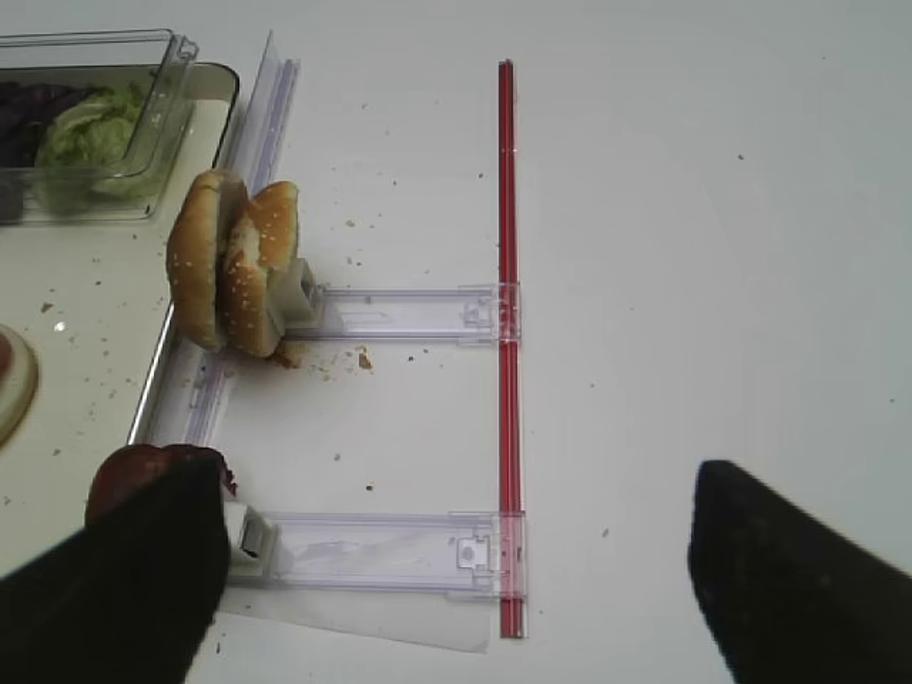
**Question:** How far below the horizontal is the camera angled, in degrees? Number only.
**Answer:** 58

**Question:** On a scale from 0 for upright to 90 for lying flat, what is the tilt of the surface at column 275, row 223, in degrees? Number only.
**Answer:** 86

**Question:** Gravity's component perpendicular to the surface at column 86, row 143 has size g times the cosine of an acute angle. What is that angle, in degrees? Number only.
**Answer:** 6

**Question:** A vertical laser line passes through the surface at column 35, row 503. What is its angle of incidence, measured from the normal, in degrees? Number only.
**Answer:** 1

